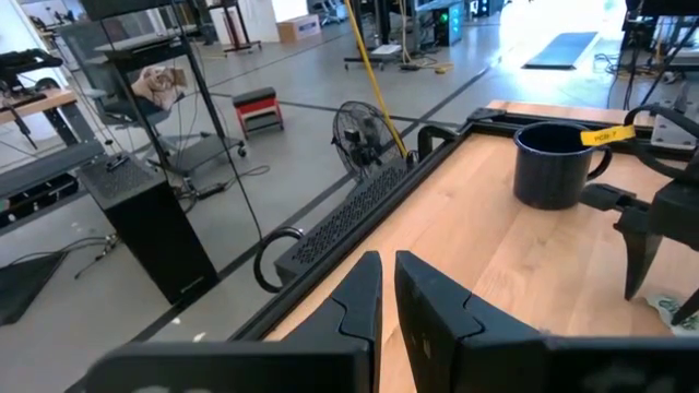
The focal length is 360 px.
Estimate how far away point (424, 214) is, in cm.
51.8
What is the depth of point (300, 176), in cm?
255.2
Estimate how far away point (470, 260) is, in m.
0.43
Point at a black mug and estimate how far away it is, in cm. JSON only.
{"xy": [554, 157], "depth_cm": 43.7}
